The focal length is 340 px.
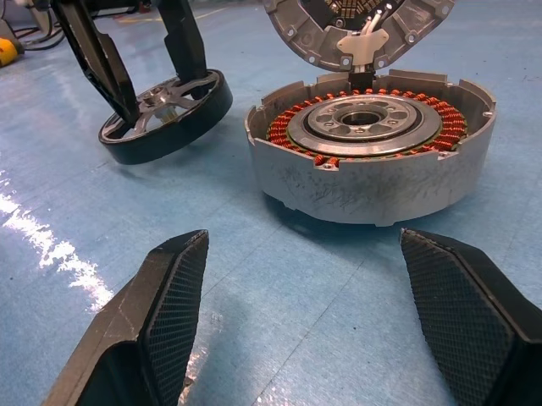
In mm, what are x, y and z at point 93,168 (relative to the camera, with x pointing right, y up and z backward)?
(-114, 23, -216)

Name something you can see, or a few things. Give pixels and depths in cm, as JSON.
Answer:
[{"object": "motor housing", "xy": [372, 151], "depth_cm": 11.7}]

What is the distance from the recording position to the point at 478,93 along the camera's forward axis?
13.0 cm

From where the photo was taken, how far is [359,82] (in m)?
0.167

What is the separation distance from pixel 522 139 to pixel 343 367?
0.147 meters

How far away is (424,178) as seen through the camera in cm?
10.2

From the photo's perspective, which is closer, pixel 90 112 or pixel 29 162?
pixel 29 162

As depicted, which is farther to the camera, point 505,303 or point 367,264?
point 367,264

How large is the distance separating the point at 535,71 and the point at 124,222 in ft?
0.895

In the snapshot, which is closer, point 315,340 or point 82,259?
point 315,340

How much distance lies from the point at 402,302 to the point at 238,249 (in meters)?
0.064

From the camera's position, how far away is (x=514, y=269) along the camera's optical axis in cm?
10.6

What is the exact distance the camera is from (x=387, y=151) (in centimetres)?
11.7

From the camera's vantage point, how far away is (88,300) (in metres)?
0.126

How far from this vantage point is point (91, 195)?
0.189 metres

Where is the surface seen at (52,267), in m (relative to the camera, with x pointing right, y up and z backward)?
(-0.095, -0.028, -0.145)

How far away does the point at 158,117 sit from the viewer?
0.208 metres
